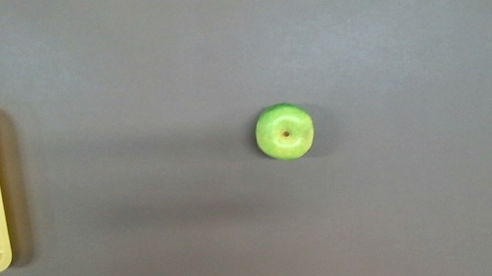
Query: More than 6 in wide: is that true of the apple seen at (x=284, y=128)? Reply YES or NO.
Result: NO
